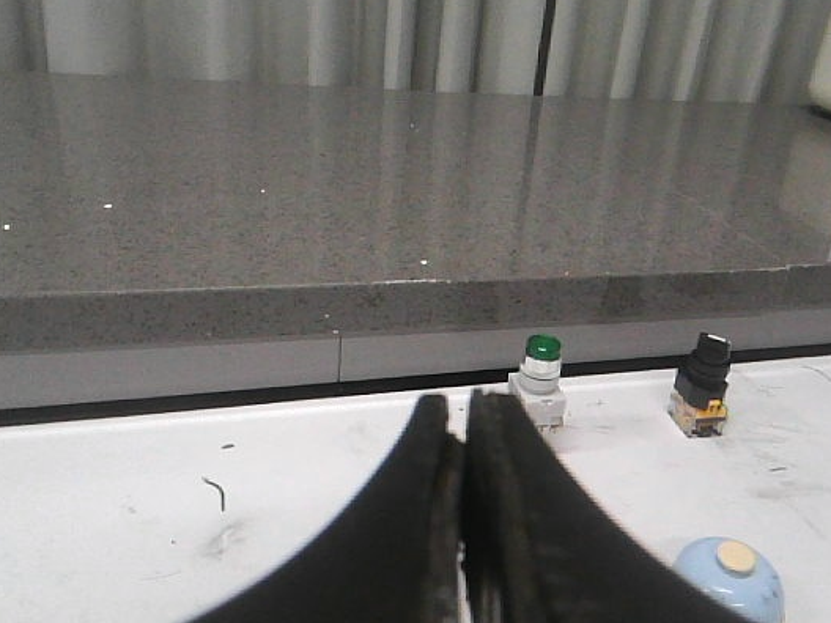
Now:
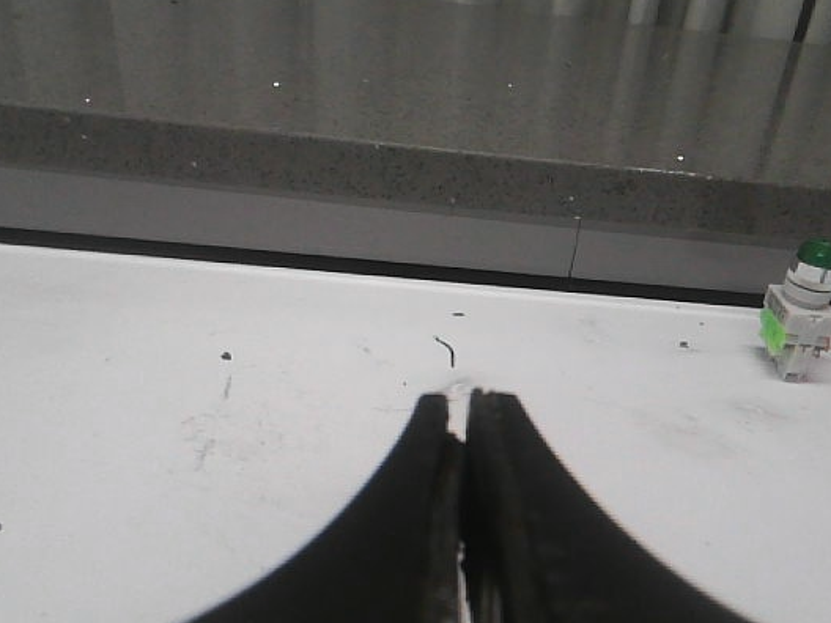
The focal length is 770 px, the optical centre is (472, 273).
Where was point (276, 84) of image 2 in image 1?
[6, 226]
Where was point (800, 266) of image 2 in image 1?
[528, 361]
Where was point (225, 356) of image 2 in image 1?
out of view
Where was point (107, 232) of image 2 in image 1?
out of view
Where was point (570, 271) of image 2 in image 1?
[338, 376]
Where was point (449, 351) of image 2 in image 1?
[219, 493]
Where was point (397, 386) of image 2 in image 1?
[166, 546]
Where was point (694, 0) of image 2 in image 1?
[442, 64]
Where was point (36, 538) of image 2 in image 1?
out of view
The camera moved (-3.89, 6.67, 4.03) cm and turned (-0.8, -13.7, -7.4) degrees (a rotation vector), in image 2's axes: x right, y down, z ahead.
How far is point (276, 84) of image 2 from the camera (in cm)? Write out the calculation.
In image 1: (6, 226)
Lens distortion: small
Without the rotation = (6, 226) rotated by (0.8, 13.7, 7.4) degrees = (238, 178)
Parallax in y = 178 − 84 = 94 px
Pixels from centre = 178 − 273 = -95 px
Depth = (focal length × move down − pixels from centre × move ahead) / parallax = (770 × 6.67 − (-95) × 4.03) / 94 = (5135.9 − (-382.85)) / 94 = 5518.75 / 94 = 58.7 cm
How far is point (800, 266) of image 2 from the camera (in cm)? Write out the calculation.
In image 1: (528, 361)
Lens distortion: small
Without the rotation = (528, 361) rotated by (0.8, 13.7, 7.4) degrees = (707, 373)
Parallax in y = 373 − 266 = 107 px
Pixels from centre = 373 − 273 = 100 px
Depth = (focal length × move down − pixels from centre × move ahead) / parallax = (770 × 6.67 − 100 × 4.03) / 107 = (5135.9 − 403) / 107 = 4732.9 / 107 = 44.2 cm
